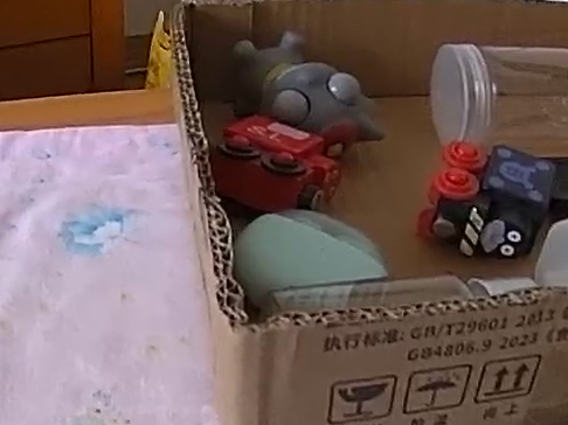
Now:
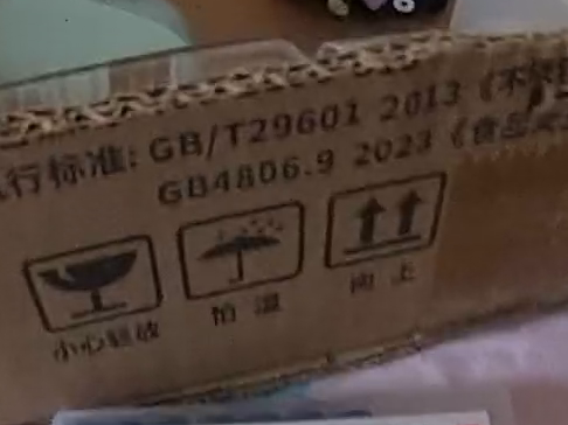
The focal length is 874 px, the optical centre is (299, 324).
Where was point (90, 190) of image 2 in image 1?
[379, 349]
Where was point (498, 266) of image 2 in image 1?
[561, 410]
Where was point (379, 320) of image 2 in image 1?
out of view
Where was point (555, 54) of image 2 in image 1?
out of view
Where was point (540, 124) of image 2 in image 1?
out of view
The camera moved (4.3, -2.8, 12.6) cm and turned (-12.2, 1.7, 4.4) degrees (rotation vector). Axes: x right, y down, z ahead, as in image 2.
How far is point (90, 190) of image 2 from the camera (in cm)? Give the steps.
In image 1: (379, 349)
Lens distortion: small
Corrected for the turn = (379, 349) rotated by (12.2, -1.7, -4.4) degrees = (348, 156)
Disparity in x = 348 - 90 = 258 px
Pixels from centre = 348 - 299 = 49 px
Depth = (focal length × move right - pixels from centre × move ahead) / disparity = (874 × 4.3 - 49 × 12.6) / 258 = (3758.2 - 617.4) / 258 = 3140.8 / 258 = 12.2 cm
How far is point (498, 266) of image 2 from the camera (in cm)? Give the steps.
In image 1: (561, 410)
Lens distortion: too large to triangulate
Depth by eye ≈ 16.4 cm
